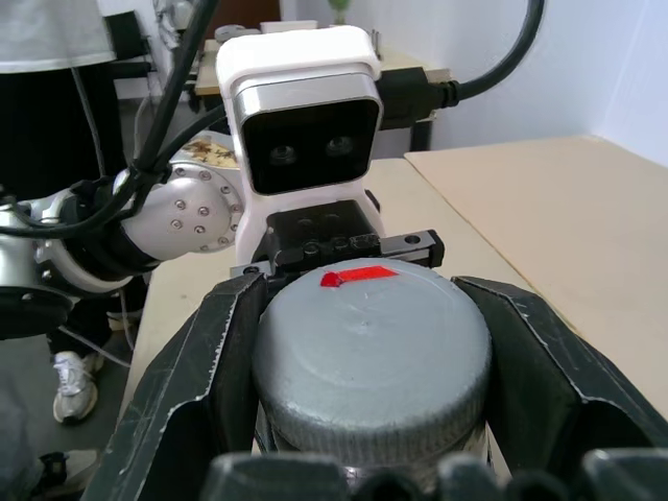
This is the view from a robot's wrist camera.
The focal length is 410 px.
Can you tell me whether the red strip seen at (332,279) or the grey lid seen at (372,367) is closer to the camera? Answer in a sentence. Of the red strip seen at (332,279) and the grey lid seen at (372,367), nearest the camera position is the grey lid.
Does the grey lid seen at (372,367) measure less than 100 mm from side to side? Yes
